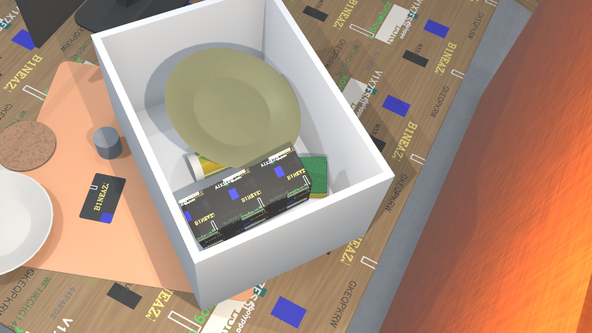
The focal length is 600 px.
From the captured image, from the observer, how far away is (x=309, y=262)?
1.001 m

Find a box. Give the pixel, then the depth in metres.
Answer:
[247,198], 0.812 metres

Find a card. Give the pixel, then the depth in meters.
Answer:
(102, 198), 1.018 meters

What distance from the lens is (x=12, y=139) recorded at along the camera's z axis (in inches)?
41.40

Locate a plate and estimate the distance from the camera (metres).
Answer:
[232,107], 0.962 metres

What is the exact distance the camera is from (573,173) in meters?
0.618

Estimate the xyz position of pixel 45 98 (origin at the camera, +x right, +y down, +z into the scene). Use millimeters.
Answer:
(-458, -125, 1103)

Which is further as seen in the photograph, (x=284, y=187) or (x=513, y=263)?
(x=284, y=187)

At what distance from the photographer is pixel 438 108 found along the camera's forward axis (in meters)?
1.180

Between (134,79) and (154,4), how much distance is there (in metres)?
0.271

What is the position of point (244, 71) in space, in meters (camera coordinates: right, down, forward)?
(-0.085, -0.158, 0.998)

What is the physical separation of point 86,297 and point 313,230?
1.231ft

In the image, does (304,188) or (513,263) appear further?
(304,188)

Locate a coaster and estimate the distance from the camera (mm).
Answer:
(26, 146), 1048 mm

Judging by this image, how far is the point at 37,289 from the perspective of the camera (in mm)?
938

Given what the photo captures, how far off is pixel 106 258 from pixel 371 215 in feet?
1.417

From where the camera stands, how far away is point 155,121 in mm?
1098

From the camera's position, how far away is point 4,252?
3.132 ft

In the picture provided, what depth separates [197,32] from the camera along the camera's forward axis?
3.279 feet

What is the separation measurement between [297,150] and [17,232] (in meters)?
0.489
